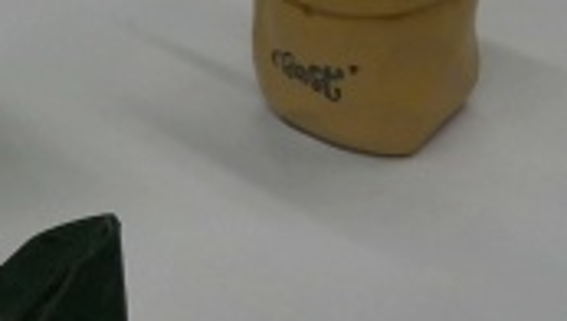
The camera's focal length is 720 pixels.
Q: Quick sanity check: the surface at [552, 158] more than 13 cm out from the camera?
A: Yes.
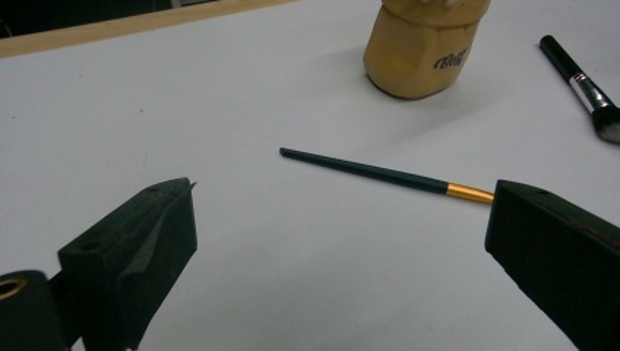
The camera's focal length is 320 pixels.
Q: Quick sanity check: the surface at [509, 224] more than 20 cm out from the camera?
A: No.
